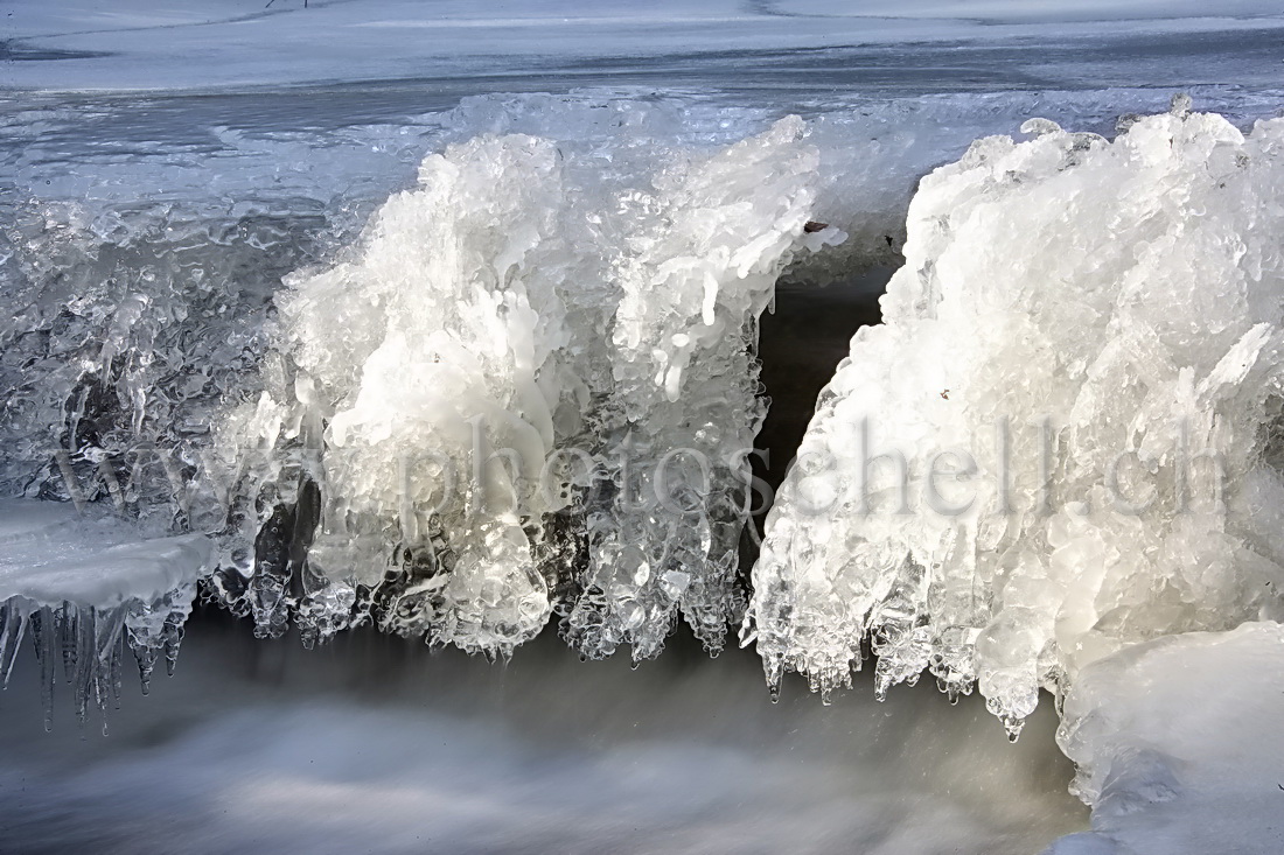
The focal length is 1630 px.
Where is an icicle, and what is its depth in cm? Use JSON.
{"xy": [47, 660], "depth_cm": 109.0}
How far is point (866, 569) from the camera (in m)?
0.978
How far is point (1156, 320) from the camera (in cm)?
93.3
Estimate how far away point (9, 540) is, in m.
1.080
